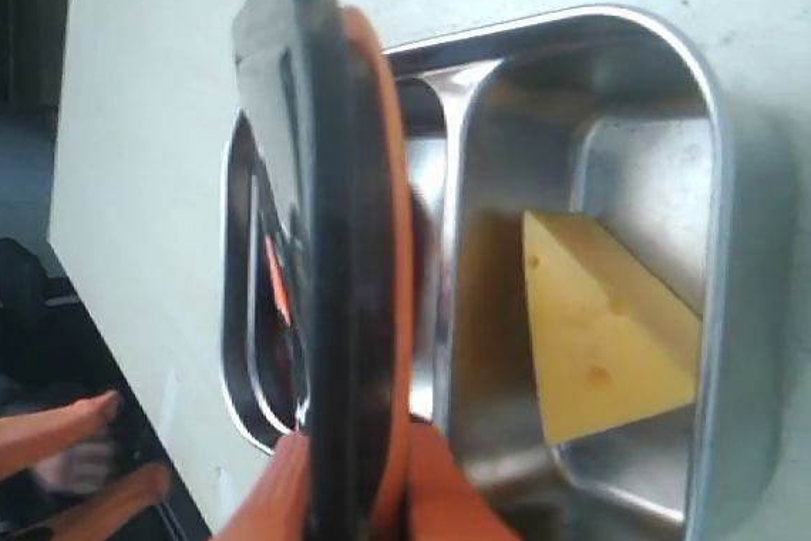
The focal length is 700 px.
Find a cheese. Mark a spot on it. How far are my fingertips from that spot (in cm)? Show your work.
Where the fingertips would meet: at (362, 490), depth ≈ 12.0 cm
Cheese: at (616, 340), depth ≈ 19.7 cm
Forward = object depth - fingertip depth = 19.7 - 12.0 = 7.7 cm
Right of the fingertips ≈ 7.2 cm
Down from the fingertips ≈ -2.0 cm
Straight-line distance = √(forward² + right² + down²) = √(7.7² + 7.2² + (-2.0)²) = 10.7 cm
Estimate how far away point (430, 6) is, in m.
0.291
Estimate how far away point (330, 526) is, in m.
0.079
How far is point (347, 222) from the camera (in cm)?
7.5
